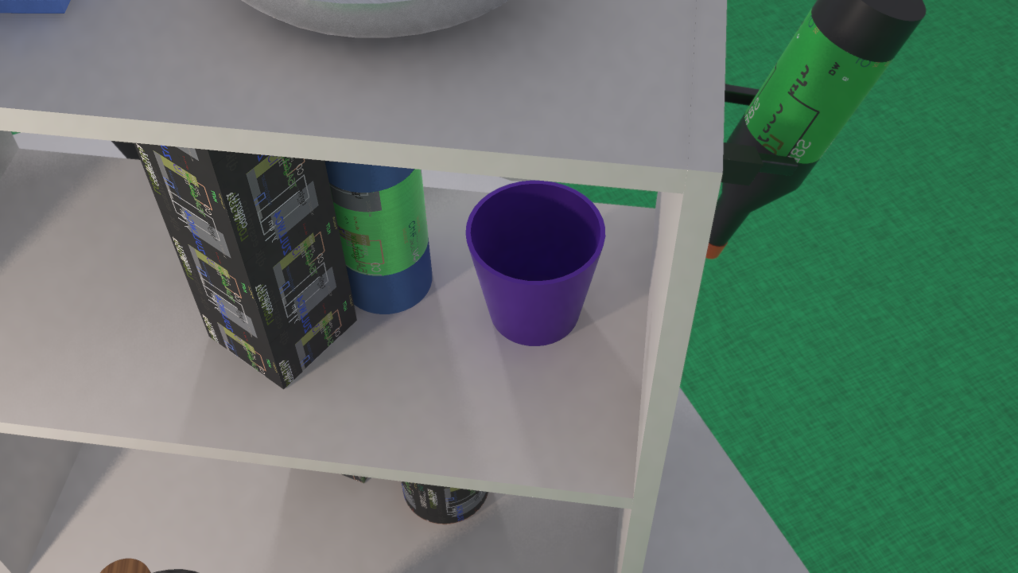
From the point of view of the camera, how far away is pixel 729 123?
245.4cm

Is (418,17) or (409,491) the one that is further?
(409,491)

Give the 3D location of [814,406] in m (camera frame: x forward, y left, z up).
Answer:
(1.982, -0.561, -0.220)

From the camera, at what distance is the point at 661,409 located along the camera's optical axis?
54.4 cm

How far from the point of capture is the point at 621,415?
2.154 feet

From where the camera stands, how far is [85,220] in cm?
76.2

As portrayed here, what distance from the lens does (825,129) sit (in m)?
0.89

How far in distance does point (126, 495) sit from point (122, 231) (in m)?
0.28

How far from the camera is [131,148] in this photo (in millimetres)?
911

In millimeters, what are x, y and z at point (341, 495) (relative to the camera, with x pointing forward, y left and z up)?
(921, 143, -178)

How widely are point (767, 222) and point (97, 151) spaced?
1.46 meters

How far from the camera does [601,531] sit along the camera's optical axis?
35.35 inches

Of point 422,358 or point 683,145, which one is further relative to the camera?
point 422,358

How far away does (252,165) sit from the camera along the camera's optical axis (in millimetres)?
542

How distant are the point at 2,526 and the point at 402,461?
396mm

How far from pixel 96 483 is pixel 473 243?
0.48 m

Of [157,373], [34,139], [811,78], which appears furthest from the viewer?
[34,139]
